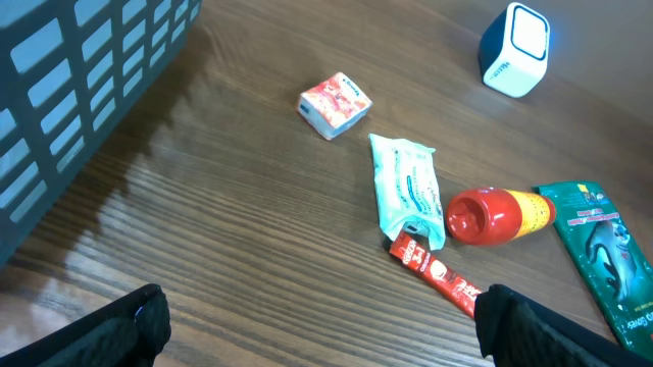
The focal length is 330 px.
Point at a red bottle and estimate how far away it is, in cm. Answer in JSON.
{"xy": [493, 214], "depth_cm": 31.9}
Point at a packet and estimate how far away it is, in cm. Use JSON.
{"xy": [404, 172], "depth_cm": 33.6}
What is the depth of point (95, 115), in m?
0.231
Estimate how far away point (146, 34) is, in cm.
24.1
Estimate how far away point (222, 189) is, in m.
0.292
